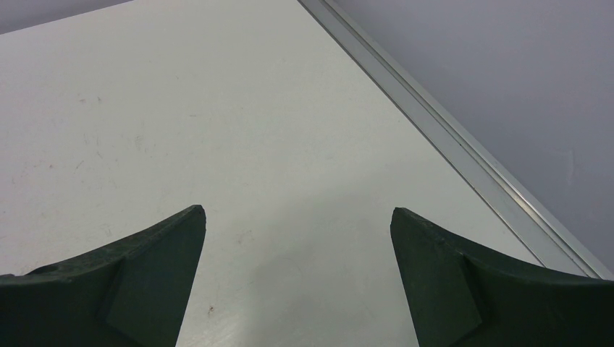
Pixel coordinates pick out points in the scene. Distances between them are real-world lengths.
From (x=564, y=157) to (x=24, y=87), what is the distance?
0.52 m

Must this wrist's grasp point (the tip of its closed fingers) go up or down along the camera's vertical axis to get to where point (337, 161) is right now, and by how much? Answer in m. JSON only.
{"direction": "up", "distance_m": 0.028}

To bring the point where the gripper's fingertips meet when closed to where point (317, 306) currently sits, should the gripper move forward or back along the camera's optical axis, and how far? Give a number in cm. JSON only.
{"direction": "forward", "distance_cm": 6.3}

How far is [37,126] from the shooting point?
0.30 metres

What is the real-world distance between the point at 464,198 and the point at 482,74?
0.383ft

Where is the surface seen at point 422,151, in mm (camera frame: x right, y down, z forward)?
(105, -19, 279)

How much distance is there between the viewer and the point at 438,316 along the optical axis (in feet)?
0.32

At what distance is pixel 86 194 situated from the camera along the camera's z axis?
25.9cm

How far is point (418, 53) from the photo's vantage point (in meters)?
0.34

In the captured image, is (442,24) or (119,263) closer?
(119,263)

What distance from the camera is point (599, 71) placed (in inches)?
8.04

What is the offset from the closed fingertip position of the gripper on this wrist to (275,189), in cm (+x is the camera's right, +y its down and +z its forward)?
(-2.1, -0.4, 11.2)

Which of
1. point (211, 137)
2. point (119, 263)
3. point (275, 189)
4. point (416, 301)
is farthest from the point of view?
point (211, 137)

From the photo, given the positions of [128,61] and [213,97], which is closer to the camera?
[213,97]

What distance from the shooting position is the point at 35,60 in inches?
13.90

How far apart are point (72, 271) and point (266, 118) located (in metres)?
0.24

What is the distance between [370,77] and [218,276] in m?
0.25

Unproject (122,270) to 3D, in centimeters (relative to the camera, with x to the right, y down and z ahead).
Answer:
(-4.6, 2.5, 8.0)

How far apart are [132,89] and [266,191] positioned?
0.19 metres

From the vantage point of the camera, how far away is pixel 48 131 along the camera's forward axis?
296 mm

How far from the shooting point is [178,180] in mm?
266

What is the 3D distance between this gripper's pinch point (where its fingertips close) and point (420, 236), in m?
0.06

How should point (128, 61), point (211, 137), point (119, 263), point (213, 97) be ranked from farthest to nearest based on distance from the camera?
point (128, 61), point (213, 97), point (211, 137), point (119, 263)

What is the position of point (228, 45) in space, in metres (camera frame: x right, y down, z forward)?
(-0.088, -0.149, 0.363)

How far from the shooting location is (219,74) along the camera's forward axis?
13.23 inches

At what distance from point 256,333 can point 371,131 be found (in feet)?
0.63

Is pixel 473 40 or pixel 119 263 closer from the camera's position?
pixel 119 263
